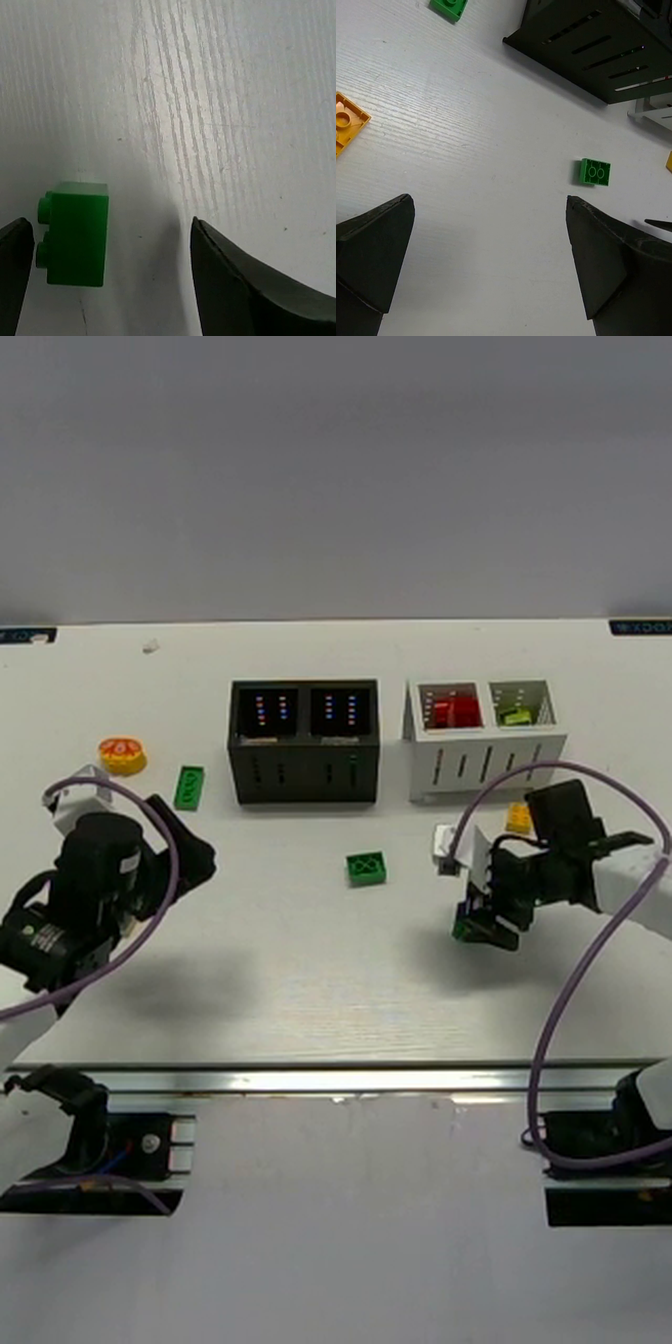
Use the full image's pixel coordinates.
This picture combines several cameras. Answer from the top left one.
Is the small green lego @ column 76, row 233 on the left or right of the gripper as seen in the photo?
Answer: Left.
